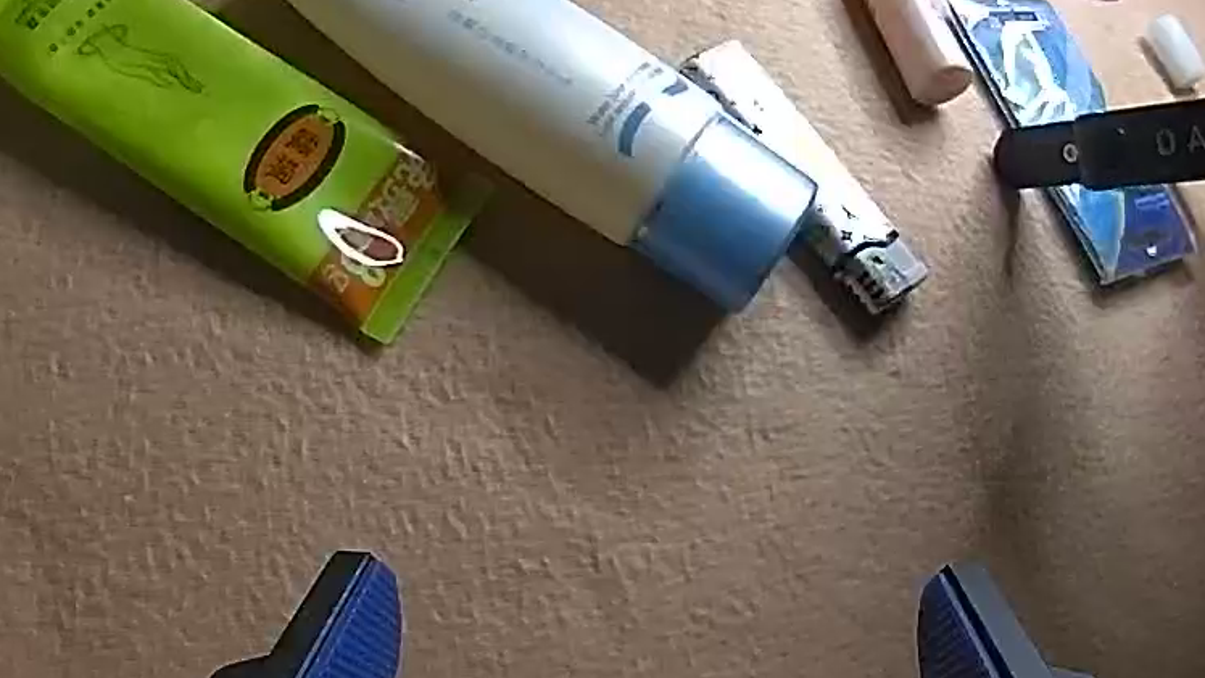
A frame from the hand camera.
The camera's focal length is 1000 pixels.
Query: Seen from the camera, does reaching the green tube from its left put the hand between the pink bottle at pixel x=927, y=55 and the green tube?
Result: No.
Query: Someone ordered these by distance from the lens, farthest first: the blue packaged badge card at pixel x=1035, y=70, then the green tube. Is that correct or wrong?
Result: Correct.
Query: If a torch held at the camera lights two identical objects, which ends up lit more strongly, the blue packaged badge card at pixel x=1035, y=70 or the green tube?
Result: The green tube.
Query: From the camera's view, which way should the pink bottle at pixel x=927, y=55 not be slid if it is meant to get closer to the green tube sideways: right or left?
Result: Right.
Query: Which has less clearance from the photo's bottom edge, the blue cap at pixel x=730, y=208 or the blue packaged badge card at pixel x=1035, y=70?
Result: The blue cap.
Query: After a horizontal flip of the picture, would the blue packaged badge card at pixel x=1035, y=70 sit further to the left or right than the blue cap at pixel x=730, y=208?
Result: Left.
